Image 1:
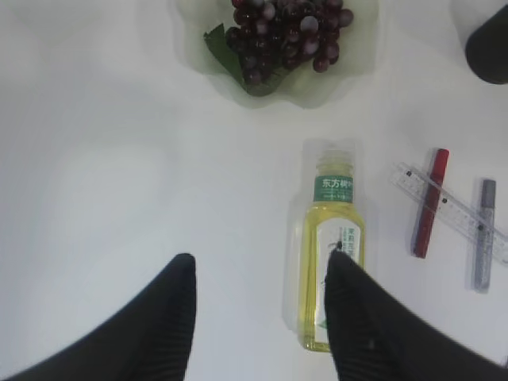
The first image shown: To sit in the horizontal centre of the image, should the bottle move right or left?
left
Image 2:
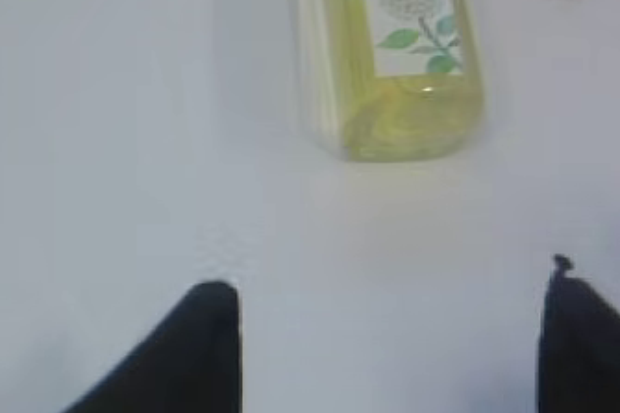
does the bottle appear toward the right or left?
right
